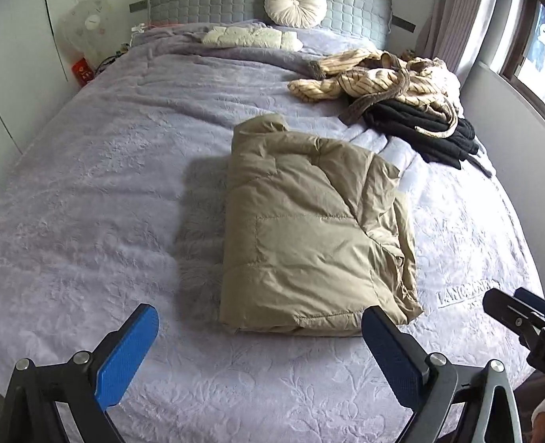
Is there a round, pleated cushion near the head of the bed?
Yes, a cream one.

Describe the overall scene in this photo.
A bed with a pale greyish-lavender quilted cover has a khaki garment folded in the middle. A striped cream-and-brown garment and some dark fabric lie in a pile near the upper right, with cushions at the head of the bed. Black robot grippers with blue pads reach in from the bottom, and part of another black arm shows at the right edge.

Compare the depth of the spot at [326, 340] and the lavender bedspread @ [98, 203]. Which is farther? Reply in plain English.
Measured from the camera, the farther of the spot at [326, 340] and the lavender bedspread @ [98, 203] is the lavender bedspread @ [98, 203].

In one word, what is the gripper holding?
Nothing

